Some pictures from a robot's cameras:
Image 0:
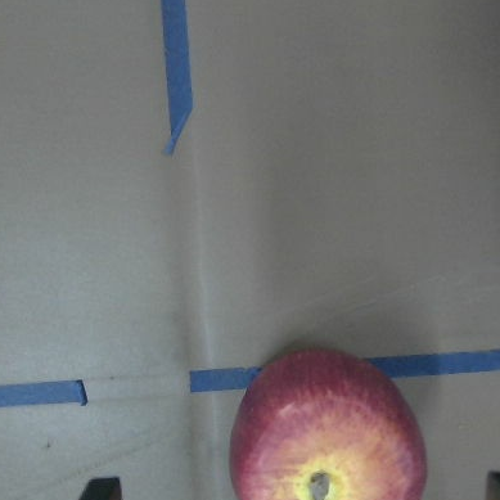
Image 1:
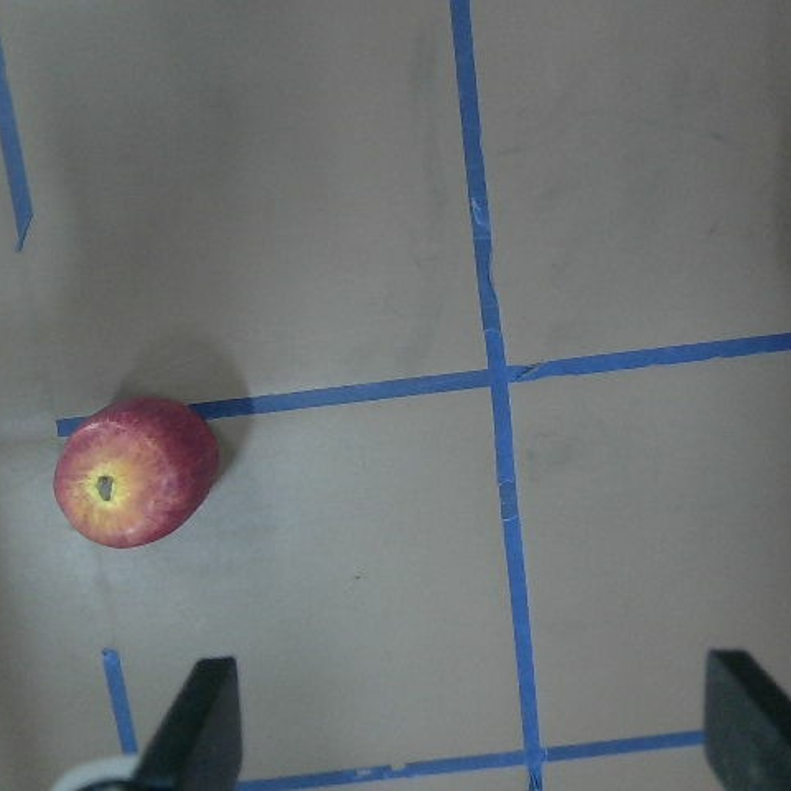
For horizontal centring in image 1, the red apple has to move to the right.
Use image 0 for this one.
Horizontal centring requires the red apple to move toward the left.
